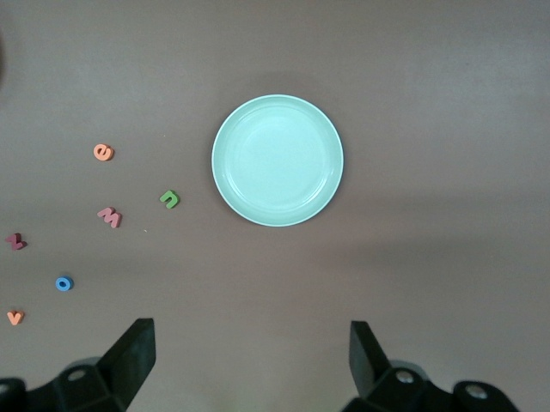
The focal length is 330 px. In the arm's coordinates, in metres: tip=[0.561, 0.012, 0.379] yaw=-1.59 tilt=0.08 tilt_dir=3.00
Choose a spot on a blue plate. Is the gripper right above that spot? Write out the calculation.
Blue plate: pixel (278, 154)
Where the gripper would land: (270, 199)
Error right in the image ≈ 0.014 m
Error up in the image ≈ 0.069 m
Image right, in the arm's axes = (cos(yaw), sin(yaw)) = (cos(-1.59), sin(-1.59)) = (-0.019, -1.000)
Image up, in the arm's axes = (-sin(yaw), cos(yaw)) = (1.000, -0.019)
Move = error right × image right + error up × image up = 0.014 × (-0.019, -1.000) + 0.069 × (1.000, -0.019) = (0.069, -0.015) m
Target = tip + move = (0.561, 0.012) + (0.069, -0.015) = (0.630, -0.003) m
Length of the move = √(0.069² + (-0.015)²) = 0.071 m
Lined up (within 0.02 m)? 0.071 ≥ 0.02, so no
